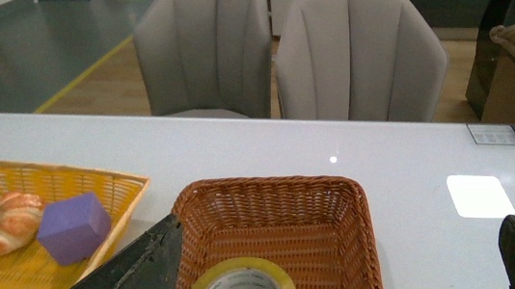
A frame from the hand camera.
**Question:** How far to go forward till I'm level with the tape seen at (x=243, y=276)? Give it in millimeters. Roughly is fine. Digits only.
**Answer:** 206

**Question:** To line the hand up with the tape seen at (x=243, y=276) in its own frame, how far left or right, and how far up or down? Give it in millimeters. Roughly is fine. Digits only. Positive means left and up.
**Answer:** [79, -264]

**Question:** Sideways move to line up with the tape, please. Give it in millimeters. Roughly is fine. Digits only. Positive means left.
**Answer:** 79

